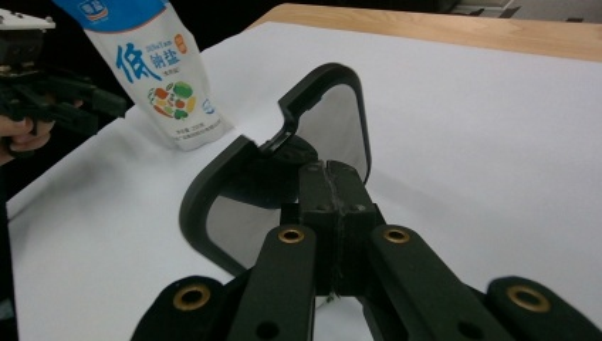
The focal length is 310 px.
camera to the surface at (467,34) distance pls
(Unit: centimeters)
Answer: The surface at (467,34) sits 36.4 cm from the camera.
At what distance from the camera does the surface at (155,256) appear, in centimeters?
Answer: The camera is separated from the surface at (155,256) by 28.7 cm.
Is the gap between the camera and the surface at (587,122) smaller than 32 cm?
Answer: yes
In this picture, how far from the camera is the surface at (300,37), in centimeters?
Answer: The estimated depth of the surface at (300,37) from the camera is 46.4 cm.
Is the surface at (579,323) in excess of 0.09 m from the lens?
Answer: no
